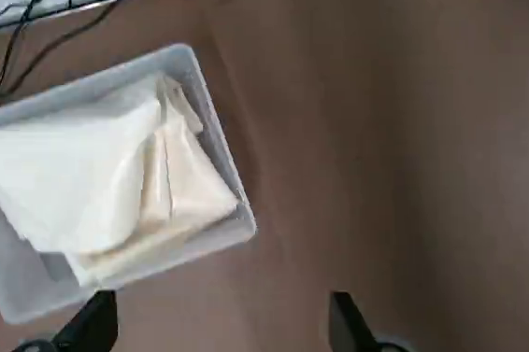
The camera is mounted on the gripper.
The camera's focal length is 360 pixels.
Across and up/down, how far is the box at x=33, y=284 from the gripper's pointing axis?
28.4 centimetres left / 13.2 centimetres down

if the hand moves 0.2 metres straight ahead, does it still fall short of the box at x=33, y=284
Yes

